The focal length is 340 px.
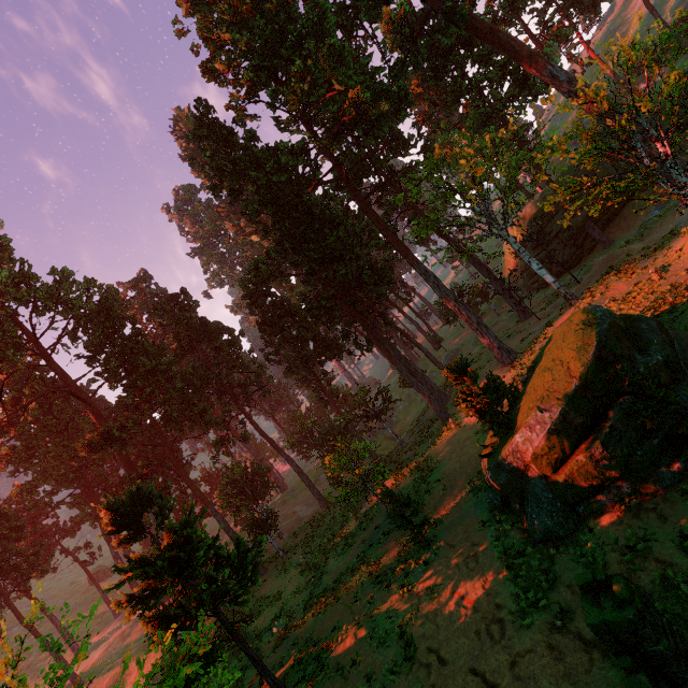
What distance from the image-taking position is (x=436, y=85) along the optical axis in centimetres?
3556

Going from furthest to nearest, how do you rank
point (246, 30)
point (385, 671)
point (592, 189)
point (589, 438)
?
point (246, 30), point (592, 189), point (385, 671), point (589, 438)

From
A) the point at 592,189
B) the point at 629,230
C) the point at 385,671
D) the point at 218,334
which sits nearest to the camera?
the point at 385,671

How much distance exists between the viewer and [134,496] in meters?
15.3

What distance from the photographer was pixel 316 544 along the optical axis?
28156 mm

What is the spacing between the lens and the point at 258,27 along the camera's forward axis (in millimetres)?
28062

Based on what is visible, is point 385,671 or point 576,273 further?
point 576,273

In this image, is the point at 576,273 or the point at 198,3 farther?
the point at 576,273

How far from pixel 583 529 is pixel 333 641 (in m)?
12.0

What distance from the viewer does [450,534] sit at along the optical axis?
16.6 metres

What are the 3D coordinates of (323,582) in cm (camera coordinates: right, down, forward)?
(-128, 1458, 2106)

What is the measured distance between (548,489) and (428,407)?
76.4 feet

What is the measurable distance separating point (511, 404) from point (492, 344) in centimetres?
1289

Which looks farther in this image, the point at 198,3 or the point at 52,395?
the point at 52,395

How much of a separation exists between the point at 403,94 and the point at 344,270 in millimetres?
14033

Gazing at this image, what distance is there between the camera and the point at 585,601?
786 centimetres

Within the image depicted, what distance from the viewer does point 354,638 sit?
15.2 m

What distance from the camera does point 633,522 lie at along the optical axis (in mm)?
10516

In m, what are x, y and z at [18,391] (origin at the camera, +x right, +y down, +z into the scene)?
(-40.18, 5.91, 42.50)

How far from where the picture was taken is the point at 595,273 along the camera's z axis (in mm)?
28078

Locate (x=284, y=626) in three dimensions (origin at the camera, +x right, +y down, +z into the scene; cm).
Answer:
(-341, 1612, 1966)

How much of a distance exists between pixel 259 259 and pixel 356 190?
36.5ft

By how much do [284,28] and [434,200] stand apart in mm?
16257
